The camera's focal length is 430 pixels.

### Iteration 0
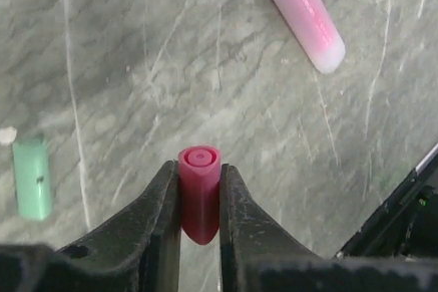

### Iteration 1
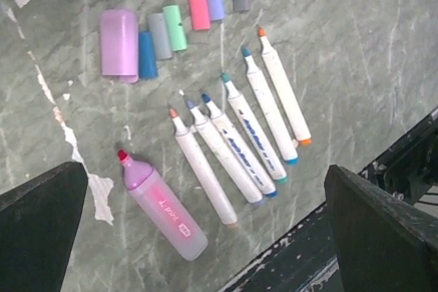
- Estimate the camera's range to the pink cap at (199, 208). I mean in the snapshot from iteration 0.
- roughly 12.5 centimeters
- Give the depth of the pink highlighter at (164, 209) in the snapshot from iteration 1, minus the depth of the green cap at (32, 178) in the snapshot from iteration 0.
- 13.6 centimeters
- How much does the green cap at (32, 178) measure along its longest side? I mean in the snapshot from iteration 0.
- roughly 3.2 centimeters
